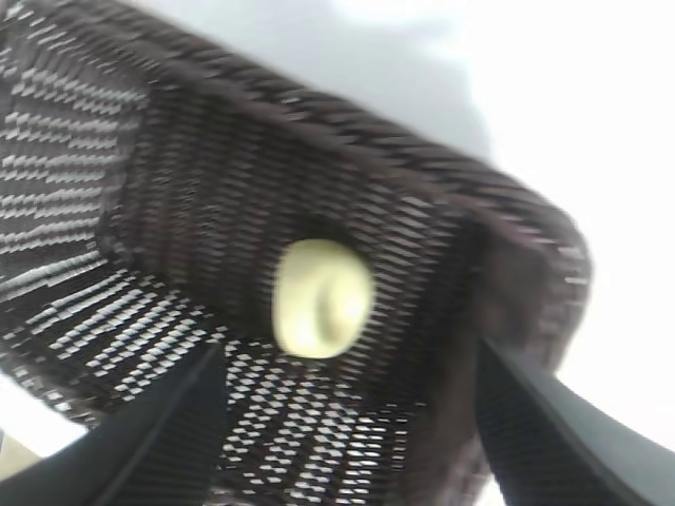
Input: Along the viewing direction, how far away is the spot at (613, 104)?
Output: 25.4 centimetres
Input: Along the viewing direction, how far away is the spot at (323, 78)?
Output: 29.2 centimetres
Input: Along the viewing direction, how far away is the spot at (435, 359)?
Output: 29.2 centimetres
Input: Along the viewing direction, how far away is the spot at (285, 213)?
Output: 30.8 centimetres
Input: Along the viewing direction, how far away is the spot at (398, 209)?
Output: 28.8 centimetres
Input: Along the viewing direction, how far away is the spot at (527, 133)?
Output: 26.6 centimetres
